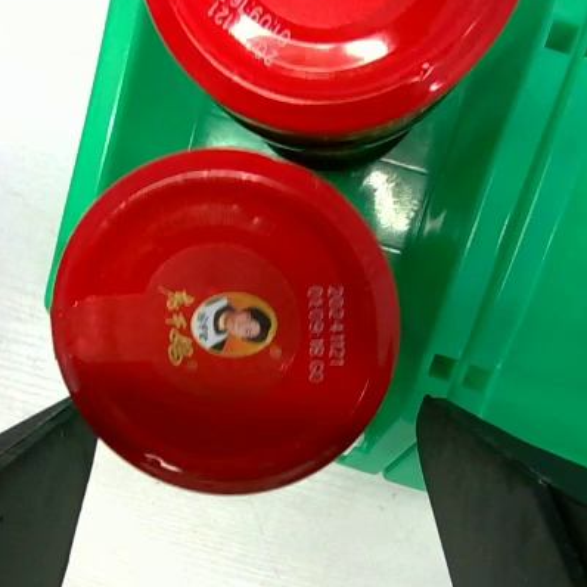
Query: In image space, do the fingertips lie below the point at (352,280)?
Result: yes
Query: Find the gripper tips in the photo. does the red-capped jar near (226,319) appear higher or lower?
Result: higher
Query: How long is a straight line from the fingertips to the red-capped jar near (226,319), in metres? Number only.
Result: 0.050
